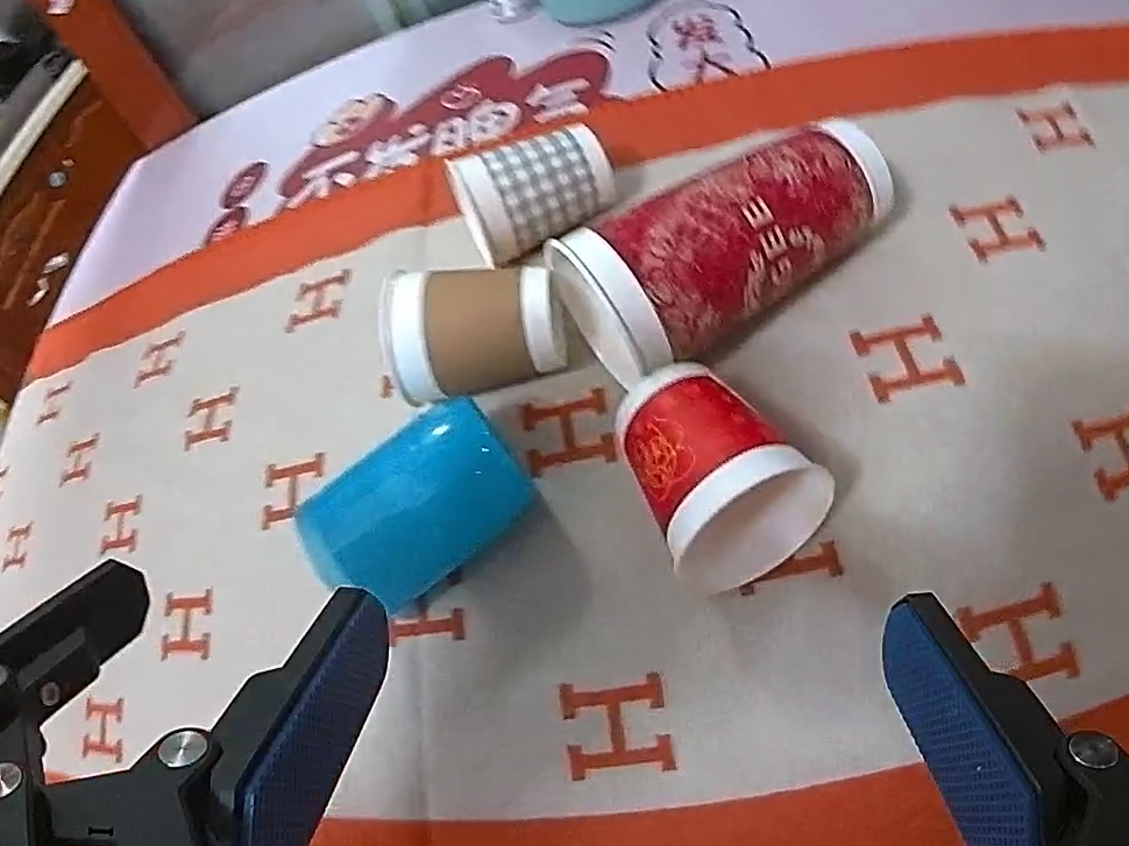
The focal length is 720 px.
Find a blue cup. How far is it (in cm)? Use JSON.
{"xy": [430, 498], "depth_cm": 31.6}
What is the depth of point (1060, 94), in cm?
42.3
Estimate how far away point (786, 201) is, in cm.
33.5
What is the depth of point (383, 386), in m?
0.433
